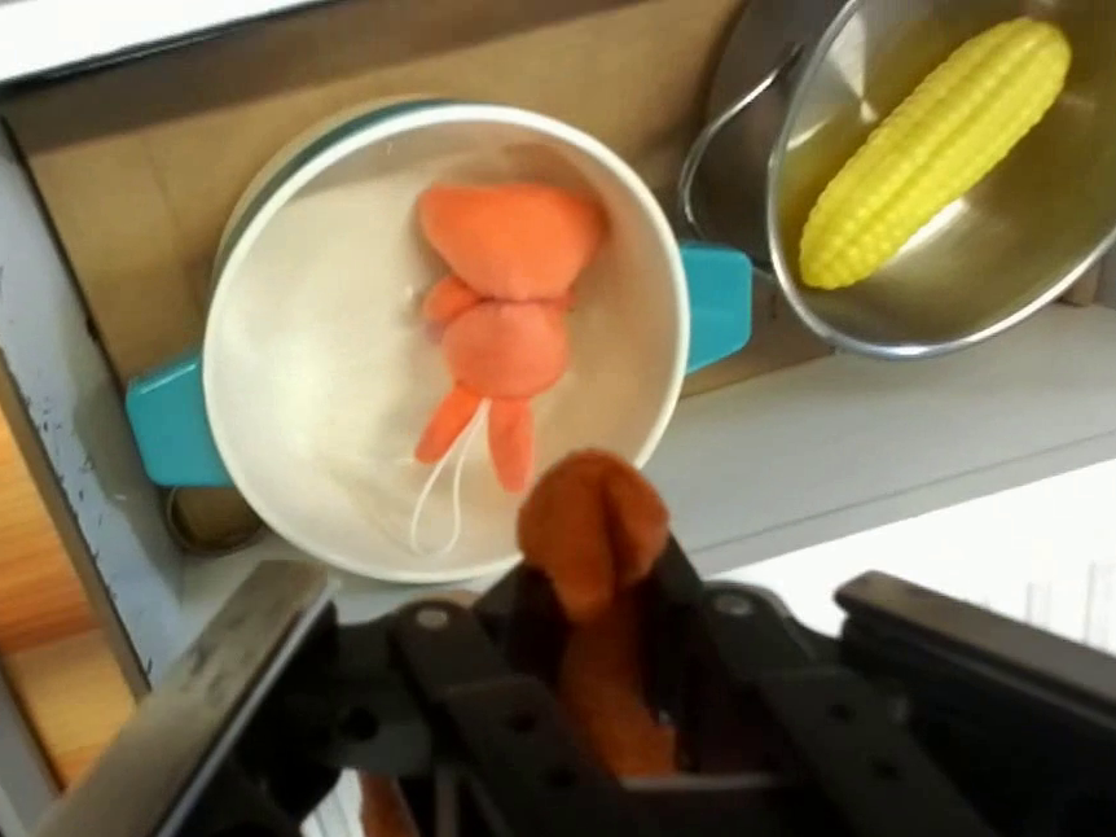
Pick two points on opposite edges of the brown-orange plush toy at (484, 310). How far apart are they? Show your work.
Real span ≈ 8.0 cm
Edges: (443, 457), (520, 184)
Apparent span = √((520 - 443)² + (457 - 184)²) = 284 px
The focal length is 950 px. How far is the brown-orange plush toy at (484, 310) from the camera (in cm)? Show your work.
Distance = focal length × real span / apparent span = 950 × 8.0 / 284 = 26.8 cm
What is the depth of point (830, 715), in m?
0.10
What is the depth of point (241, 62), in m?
0.25
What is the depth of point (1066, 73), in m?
0.27
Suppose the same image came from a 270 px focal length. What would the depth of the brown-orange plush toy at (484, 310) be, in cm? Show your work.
Distance = focal length × real span / apparent span = 270 × 8.0 / 284 = 7.6 cm
